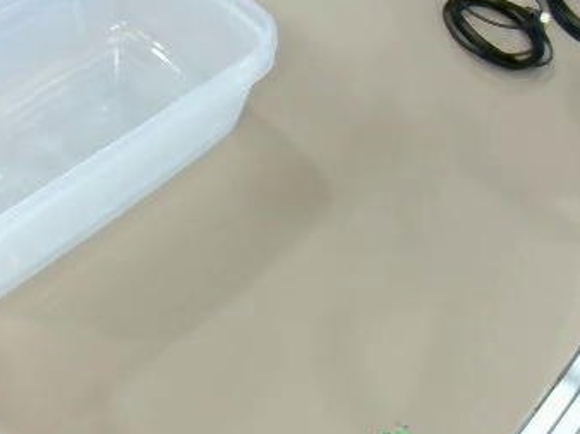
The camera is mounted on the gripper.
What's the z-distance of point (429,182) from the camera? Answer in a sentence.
Looking through the camera, point (429,182) is about 57.5 centimetres away.

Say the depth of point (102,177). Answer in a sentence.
The distance between the lens and point (102,177) is 39.5 centimetres.

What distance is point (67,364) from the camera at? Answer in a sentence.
By my estimate, point (67,364) is 41.6 centimetres from the camera.

